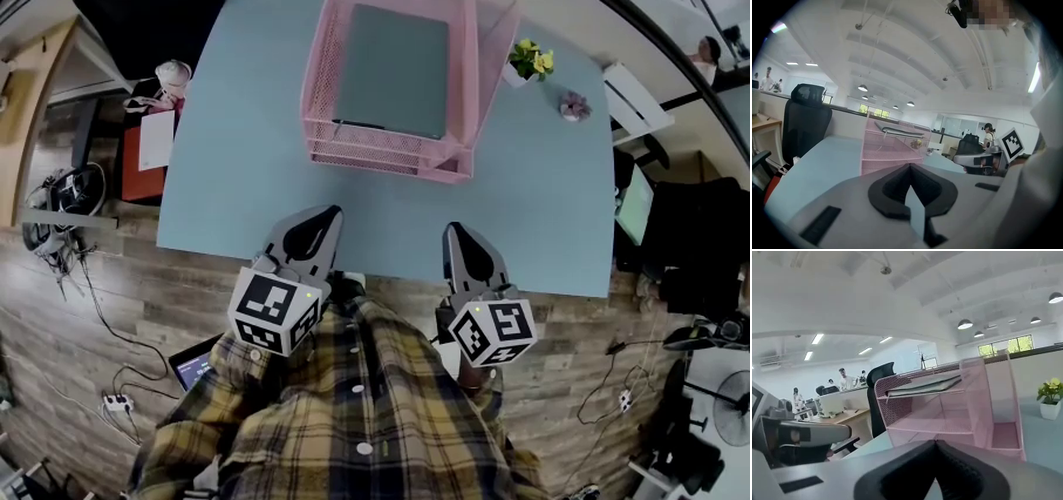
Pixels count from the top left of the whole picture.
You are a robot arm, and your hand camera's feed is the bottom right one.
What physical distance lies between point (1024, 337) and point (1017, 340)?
0.346 m

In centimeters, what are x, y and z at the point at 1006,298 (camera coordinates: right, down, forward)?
(355.1, -300.7, 351.6)

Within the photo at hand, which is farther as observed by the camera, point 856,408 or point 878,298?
point 878,298

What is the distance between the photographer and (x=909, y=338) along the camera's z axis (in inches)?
174.70

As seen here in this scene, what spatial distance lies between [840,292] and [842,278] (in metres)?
0.342

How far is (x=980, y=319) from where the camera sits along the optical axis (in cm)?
523.6

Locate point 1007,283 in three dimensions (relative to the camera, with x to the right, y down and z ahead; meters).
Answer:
(3.045, -3.105, 2.851)

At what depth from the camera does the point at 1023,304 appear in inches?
138.45

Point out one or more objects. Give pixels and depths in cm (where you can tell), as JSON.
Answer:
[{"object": "notebook", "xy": [927, 385], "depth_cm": 23.2}, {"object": "organizer", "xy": [993, 410]}]

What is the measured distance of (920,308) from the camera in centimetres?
452.5

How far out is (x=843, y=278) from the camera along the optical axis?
245.9cm

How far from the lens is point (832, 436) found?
0.540ft

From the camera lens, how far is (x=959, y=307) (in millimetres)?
4490

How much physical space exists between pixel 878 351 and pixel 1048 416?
21.159 ft

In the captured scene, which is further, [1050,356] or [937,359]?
[937,359]

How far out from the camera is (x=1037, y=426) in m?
0.286

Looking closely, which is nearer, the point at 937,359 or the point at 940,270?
the point at 940,270

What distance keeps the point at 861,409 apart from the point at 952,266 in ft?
12.920
